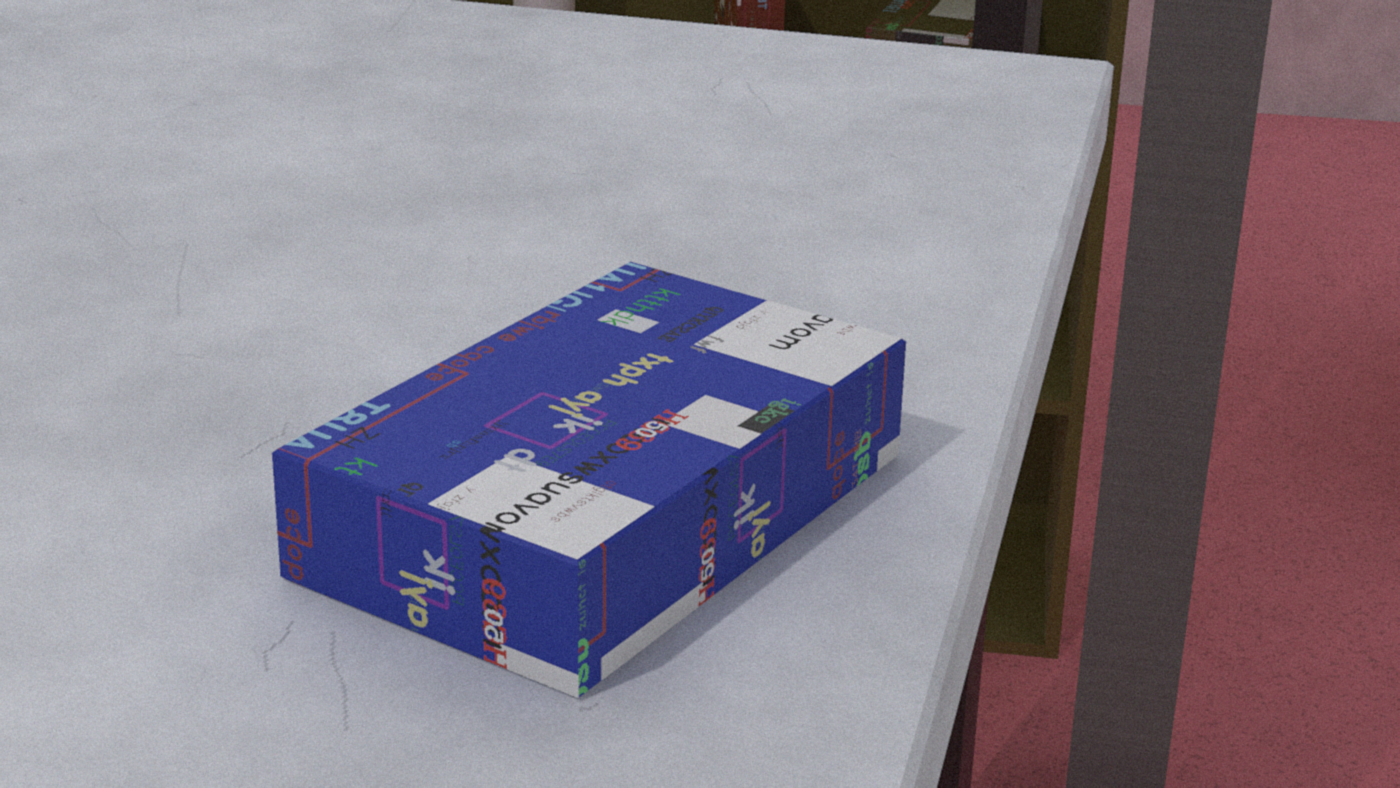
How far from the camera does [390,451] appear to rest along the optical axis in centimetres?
41.8

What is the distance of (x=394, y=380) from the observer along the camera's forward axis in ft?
1.676

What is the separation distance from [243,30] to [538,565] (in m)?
0.412

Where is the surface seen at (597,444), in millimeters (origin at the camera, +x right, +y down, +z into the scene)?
(-19, 10, 422)

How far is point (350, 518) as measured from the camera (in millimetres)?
412

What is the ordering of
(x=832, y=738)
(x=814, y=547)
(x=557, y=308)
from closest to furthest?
(x=832, y=738) < (x=814, y=547) < (x=557, y=308)

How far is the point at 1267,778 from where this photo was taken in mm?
1892

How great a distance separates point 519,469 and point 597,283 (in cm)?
8.8

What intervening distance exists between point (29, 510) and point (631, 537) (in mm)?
136

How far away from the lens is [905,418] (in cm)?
49.9

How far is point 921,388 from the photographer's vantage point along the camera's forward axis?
51.3 cm

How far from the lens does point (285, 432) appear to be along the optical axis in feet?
1.596

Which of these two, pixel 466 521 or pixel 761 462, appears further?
pixel 761 462

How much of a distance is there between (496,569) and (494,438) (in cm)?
3.7

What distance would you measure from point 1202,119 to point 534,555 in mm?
952

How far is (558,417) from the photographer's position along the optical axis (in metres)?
0.432

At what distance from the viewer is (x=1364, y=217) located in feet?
10.105

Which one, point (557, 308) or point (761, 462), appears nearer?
point (761, 462)

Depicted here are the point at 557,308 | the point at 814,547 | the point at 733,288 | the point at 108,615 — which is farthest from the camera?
the point at 733,288

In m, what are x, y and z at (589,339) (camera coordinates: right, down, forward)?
(-0.023, -0.011, 0.465)

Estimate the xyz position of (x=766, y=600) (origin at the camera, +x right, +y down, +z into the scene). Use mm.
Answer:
(13, 39, 428)

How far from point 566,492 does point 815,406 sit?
0.203 feet
